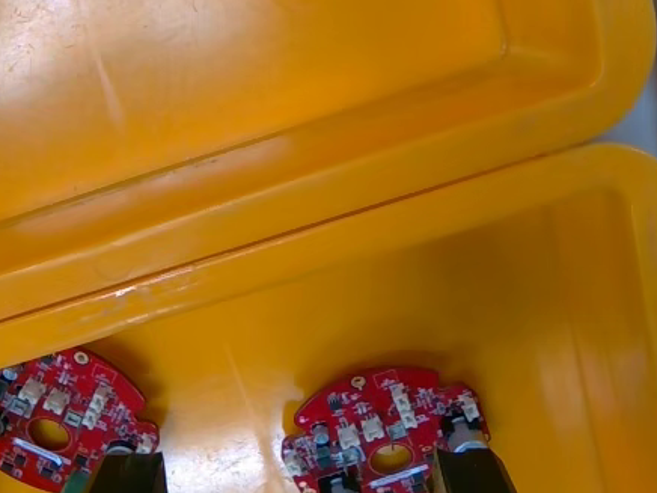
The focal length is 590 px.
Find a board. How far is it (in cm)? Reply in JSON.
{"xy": [388, 439], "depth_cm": 26.1}
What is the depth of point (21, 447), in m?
0.27
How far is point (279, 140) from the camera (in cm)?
22.7
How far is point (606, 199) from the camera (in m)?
0.19
